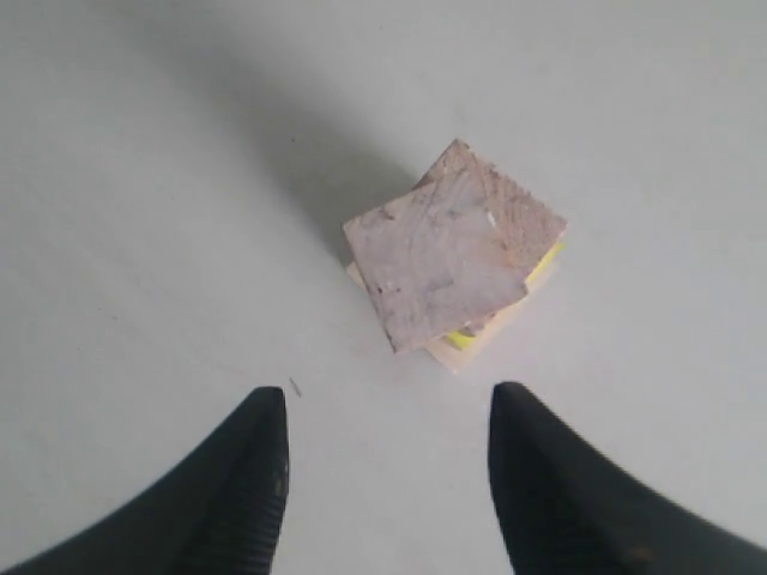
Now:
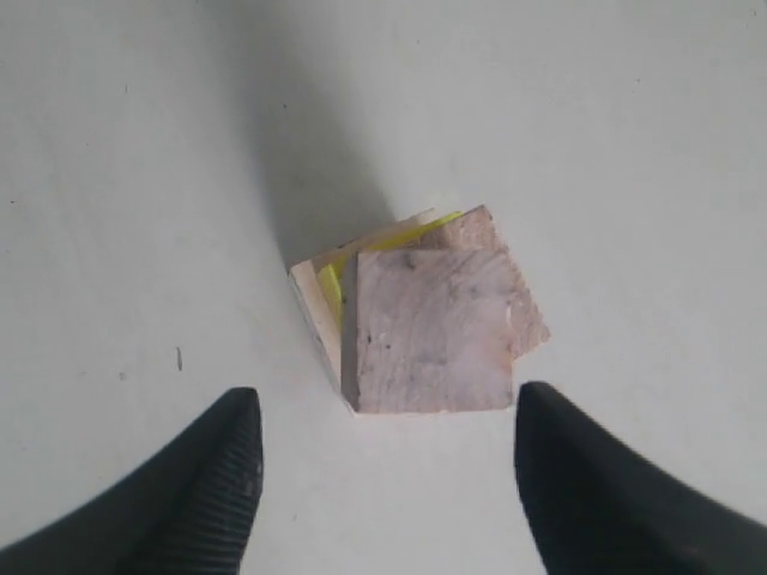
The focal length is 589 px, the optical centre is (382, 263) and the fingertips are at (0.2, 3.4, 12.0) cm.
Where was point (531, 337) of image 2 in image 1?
[549, 232]
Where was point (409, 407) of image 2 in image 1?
[436, 332]
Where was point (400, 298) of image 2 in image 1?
[392, 246]
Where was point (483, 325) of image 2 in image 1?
[473, 237]
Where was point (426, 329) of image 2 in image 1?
[424, 262]
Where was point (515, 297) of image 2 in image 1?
[512, 203]
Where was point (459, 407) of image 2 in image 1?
[479, 313]
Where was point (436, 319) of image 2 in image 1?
[430, 250]
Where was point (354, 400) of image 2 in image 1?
[390, 345]
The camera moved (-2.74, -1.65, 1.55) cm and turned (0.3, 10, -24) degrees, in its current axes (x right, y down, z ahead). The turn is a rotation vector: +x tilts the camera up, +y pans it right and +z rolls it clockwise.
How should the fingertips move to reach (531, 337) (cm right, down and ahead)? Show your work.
Same point in image 1: (549, 232)
Lens distortion: small
Corrected for the turn = (549, 232) rotated by (-0.3, -10, 24) degrees = (443, 283)
Parallax in x = 443 − 531 = -88 px
Pixels from centre = 443 − 382 = 61 px
Depth = (focal length × move right − pixels from centre × move ahead) / parallax = (589 × (-2.74) − 61 × 1.55) / (-88) = (-1613.86 − 94.55) / (-88) = -1708.41 / (-88) = 19.4 cm
Right of the camera = (x − centre x) × depth / focal length = (531 − 382) × 19.4 / 589 = 4.9 cm
Down from the camera = (y − centre y) × depth / focal length = (337 − 263) × 19.4 / 589 = 2.4 cm
From the fingertips = (right, down, depth) − fingertips = (4.9, 2.4, 19.4) − (0.2, 3.4, 12.0) = (4.7, -1.0, 7.4) cm
Would the fingertips close on that exact spot? no
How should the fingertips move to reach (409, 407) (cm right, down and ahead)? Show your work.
Same point in image 1: (436, 332)
Lens distortion: small
Corrected for the turn = (436, 332) rotated by (-0.3, -10, 24) degrees = (302, 330)
Parallax in x = 302 − 409 = -107 px
Pixels from centre = 302 − 382 = -80 px
Depth = (focal length × move right − pixels from centre × move ahead) / parallax = (589 × (-2.74) − (-80) × 1.55) / (-107) = (-1613.86 − (-124)) / (-107) = -1489.86 / (-107) = 13.9 cm
Right of the camera = (x − centre x) × depth / focal length = (409 − 382) × 13.9 / 589 = 0.6 cm
Down from the camera = (y − centre y) × depth / focal length = (407 − 263) × 13.9 / 589 = 3.4 cm
From the fingertips = (right, down, depth) − fingertips = (0.6, 3.4, 13.9) − (0.2, 3.4, 12.0) = (0.4, 0.0, 1.9) cm
Would the fingertips close on that exact spot? no
